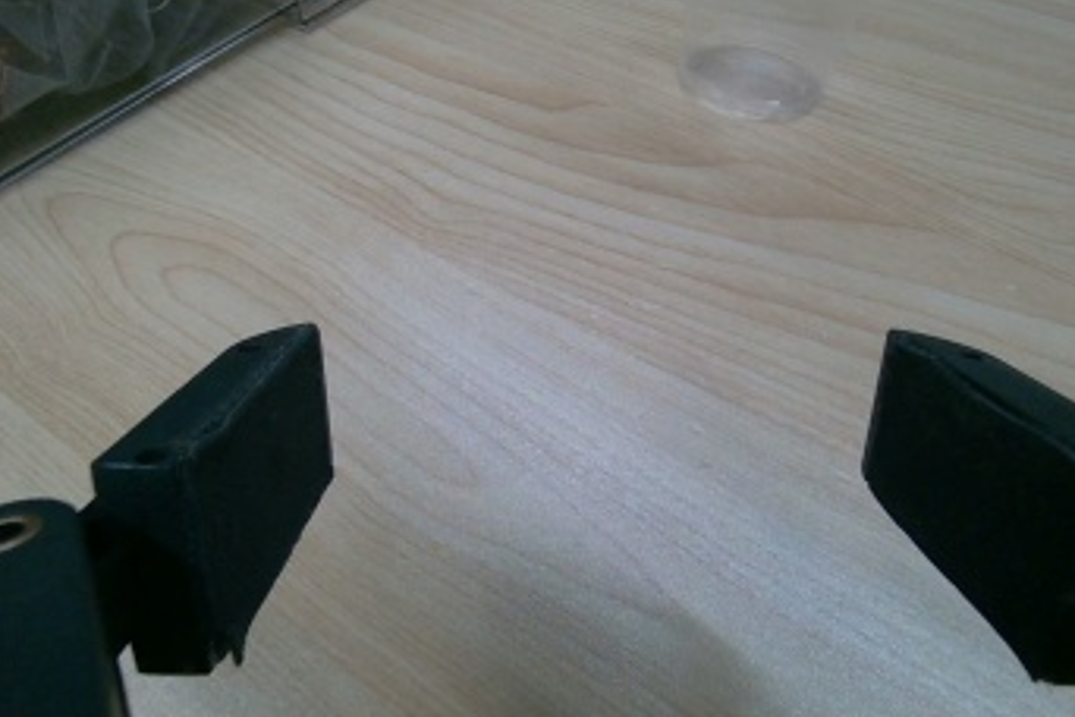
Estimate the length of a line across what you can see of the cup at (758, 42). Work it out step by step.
Real span: about 4.7 cm
Opposite edges: (686, 42), (840, 42)
Apparent span = 840 - 686 = 154 px
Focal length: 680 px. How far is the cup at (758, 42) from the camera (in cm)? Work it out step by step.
Depth = focal length * real span / apparent span = 680 * 4.7 / 154 = 20.8 cm
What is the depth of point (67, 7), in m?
0.191
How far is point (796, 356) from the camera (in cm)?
16.7
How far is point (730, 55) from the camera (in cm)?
21.3
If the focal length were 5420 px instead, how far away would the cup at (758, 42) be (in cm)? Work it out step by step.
Depth = focal length * real span / apparent span = 5420 * 4.7 / 154 = 165.4 cm
